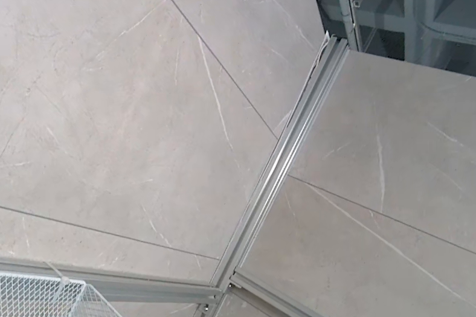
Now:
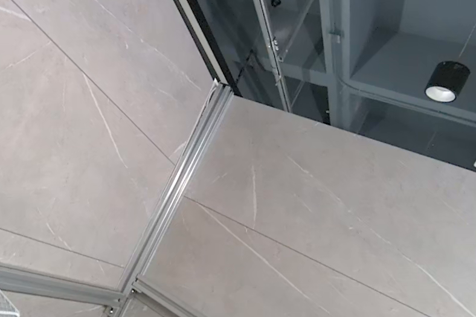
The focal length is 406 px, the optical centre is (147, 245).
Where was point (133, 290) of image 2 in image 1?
[231, 284]
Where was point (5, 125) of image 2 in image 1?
[114, 109]
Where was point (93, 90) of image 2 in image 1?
[207, 57]
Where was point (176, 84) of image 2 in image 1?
[290, 42]
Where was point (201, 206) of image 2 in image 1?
[311, 186]
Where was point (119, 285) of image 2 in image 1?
[214, 280]
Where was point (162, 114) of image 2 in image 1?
[273, 79]
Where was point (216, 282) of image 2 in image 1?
[333, 276]
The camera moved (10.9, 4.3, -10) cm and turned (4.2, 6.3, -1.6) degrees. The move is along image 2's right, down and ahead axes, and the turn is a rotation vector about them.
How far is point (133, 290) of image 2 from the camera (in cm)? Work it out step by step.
Same point in image 1: (231, 284)
Lens distortion: small
With the camera's turn undone = (231, 284) rotated by (-4.2, -6.3, 1.6) degrees = (184, 315)
Parallax in x = 184 - 133 = 51 px
Pixels from centre = 184 - 147 = 37 px
Depth = (focal length * move right - pixels from centre * move ahead) / parallax = (406 * 10.9 - 37 * (-10)) / 51 = (4425.4 - (-370)) / 51 = 4795.4 / 51 = 94.0 cm
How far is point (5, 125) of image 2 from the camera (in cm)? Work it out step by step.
Same point in image 1: (114, 109)
Lens distortion: small, but non-square pixels can throw off triangulation
Depth ~ 54.4 cm
